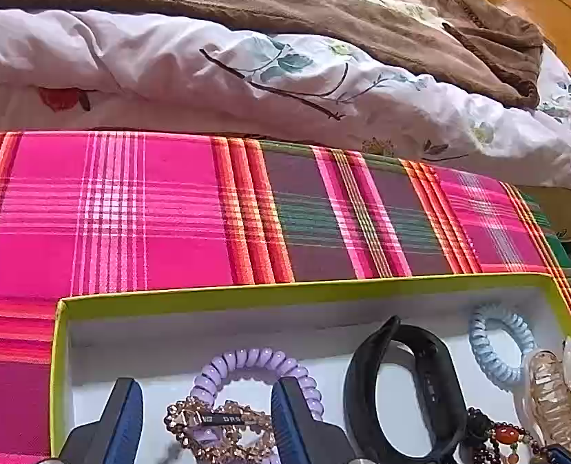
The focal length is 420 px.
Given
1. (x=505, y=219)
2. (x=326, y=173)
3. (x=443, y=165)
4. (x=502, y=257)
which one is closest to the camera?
(x=326, y=173)

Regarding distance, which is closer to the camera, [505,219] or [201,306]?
[201,306]

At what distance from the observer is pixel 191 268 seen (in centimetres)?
18.6

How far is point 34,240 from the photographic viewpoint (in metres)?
0.165

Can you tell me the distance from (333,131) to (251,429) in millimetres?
457

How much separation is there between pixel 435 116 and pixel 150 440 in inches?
22.93

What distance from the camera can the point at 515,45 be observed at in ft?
3.403

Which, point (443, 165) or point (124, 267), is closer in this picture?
point (124, 267)

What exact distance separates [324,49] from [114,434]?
1.803ft

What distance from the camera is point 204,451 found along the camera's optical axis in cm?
11.9

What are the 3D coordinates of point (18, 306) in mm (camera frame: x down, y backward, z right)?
(28, -144, -106)

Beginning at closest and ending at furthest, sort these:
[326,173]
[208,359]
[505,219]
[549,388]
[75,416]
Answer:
1. [75,416]
2. [208,359]
3. [549,388]
4. [326,173]
5. [505,219]

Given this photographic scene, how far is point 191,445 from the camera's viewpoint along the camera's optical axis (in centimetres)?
11.7

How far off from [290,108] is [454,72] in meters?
0.435

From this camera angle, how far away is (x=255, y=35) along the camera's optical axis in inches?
19.59

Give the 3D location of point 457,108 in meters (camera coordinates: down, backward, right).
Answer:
(-0.200, -0.621, 0.280)

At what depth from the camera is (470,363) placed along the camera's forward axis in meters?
0.208

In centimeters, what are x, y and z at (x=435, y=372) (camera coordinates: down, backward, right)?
(6.1, -17.7, 7.0)

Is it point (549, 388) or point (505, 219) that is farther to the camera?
point (505, 219)

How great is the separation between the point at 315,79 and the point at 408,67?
0.233 meters

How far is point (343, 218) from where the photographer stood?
245 mm

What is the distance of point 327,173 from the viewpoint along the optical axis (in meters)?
0.267

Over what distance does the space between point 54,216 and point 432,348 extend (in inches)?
7.31
